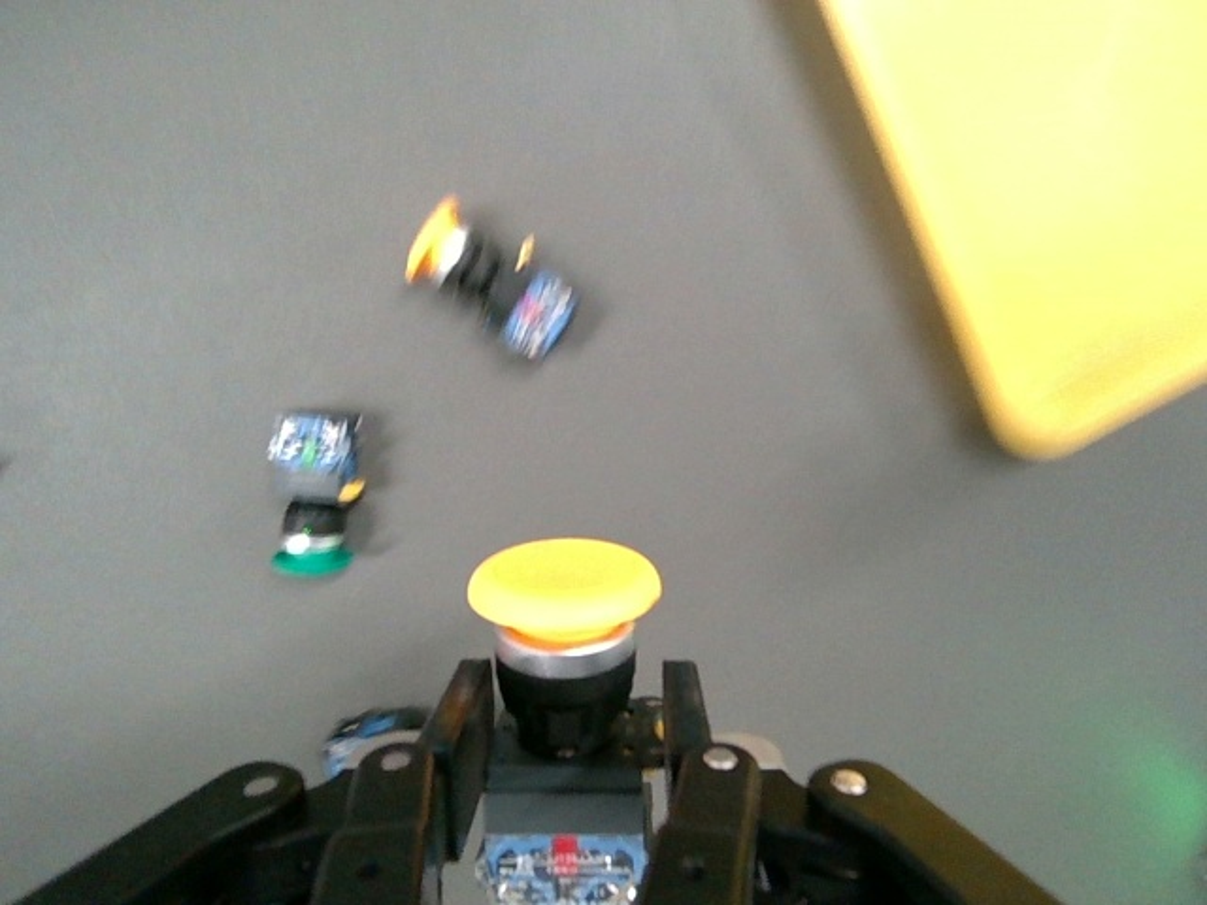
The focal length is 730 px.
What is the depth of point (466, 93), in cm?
34.7
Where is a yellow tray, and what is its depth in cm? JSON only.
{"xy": [1038, 123], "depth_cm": 36.6}
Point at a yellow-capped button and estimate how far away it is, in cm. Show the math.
Location: (559, 589)
Opposite edges: (468, 591), (661, 591)
Span in pixels = 661 - 468 = 193 px
Actual span ≈ 3.7 cm
Distance = focal length * actual span / span in pixels = 730 * 3.7 / 193 = 14.0 cm
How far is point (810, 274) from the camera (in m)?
0.376
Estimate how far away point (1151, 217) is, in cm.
38.1
